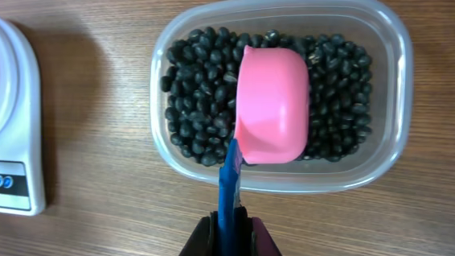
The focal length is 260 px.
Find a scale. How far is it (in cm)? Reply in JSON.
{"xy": [11, 186], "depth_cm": 28.0}
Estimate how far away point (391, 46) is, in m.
0.146
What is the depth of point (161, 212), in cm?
26.2
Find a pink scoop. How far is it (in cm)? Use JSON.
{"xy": [272, 100], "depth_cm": 13.6}
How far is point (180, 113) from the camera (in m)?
0.179
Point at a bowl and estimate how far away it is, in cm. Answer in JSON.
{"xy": [298, 14], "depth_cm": 16.0}
